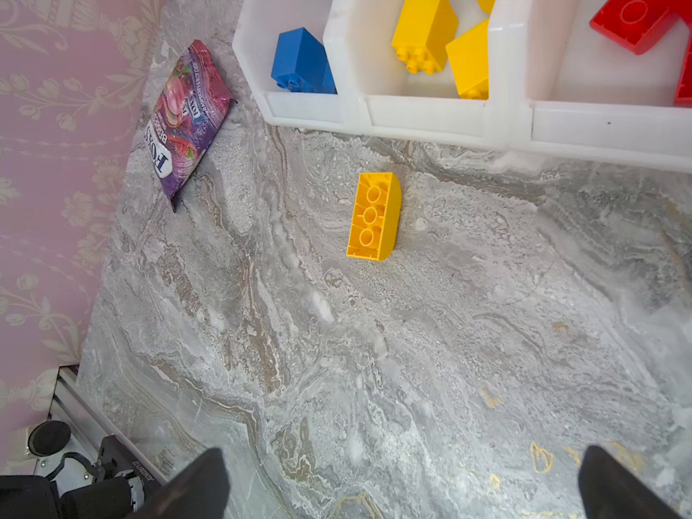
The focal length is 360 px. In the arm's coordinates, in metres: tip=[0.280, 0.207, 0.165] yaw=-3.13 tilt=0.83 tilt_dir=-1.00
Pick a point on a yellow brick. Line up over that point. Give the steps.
Yellow brick: pixel (427, 24)
Going straight down, the gripper lands at: (522, 400)
Gap right in the image ≈ -0.043 m
Gap up in the image ≈ 0.243 m
Image right, in the arm's axes = (cos(yaw), sin(yaw)) = (cos(-3.13), sin(-3.13)) = (-1.000, -0.012)
Image up, in the arm's axes = (-sin(yaw), cos(yaw)) = (0.012, -1.000)
Move = gap right × image right + gap up × image up = -0.043 × (-1.000, -0.012) + 0.243 × (0.012, -1.000) = (0.046, -0.242) m
Goal = tip + move = (0.280, 0.207) + (0.046, -0.242) = (0.326, -0.035) m
Distance to move = √(0.046² + (-0.242)²) = 0.246 m
Lined up before the move (within 0.02 m)? 0.246 ≥ 0.02, so no
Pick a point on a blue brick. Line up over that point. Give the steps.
Blue brick: pixel (303, 73)
Going straight down, the gripper lands at: (522, 400)
Gap right in the image ≈ -0.160 m
Gap up in the image ≈ 0.247 m
Image right, in the arm's axes = (cos(yaw), sin(yaw)) = (cos(-3.13), sin(-3.13)) = (-1.000, -0.012)
Image up, in the arm's axes = (-sin(yaw), cos(yaw)) = (0.012, -1.000)
Move = gap right × image right + gap up × image up = -0.160 × (-1.000, -0.012) + 0.247 × (0.012, -1.000) = (0.163, -0.245) m
Goal = tip + move = (0.280, 0.207) + (0.163, -0.245) = (0.443, -0.038) m
Distance to move = √(0.163² + (-0.245)²) = 0.294 m
Lined up before the move (within 0.02 m)? 0.294 ≥ 0.02, so no
